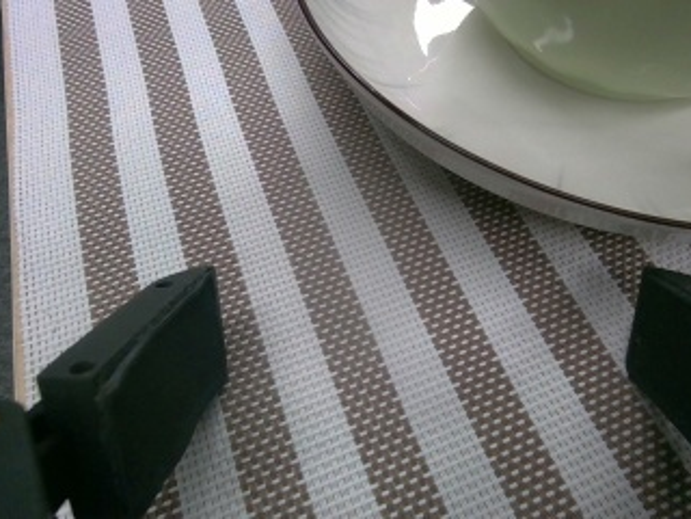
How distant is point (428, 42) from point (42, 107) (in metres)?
0.116

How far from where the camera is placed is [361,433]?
3.68 inches

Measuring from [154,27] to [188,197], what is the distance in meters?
0.073

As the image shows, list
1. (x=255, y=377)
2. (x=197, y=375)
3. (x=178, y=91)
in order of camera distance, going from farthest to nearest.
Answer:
(x=178, y=91)
(x=255, y=377)
(x=197, y=375)

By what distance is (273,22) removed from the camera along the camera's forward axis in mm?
156

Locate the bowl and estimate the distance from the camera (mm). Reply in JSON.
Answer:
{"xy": [666, 42], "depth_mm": 86}

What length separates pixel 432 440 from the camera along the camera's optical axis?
0.301 ft

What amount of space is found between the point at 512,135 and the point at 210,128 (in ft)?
0.278

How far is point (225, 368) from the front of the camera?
0.099 metres

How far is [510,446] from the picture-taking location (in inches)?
3.54

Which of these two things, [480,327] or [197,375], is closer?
[197,375]

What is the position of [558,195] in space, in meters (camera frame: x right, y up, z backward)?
(0.037, 0.011, -0.080)

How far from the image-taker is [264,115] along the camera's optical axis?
0.447 feet

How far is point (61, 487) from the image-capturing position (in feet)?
0.197

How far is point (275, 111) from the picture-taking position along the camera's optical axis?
0.449 feet

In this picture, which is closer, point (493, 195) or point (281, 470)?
point (281, 470)

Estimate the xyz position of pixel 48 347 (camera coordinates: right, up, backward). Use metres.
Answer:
(-0.065, -0.019, -0.107)

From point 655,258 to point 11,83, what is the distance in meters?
0.188
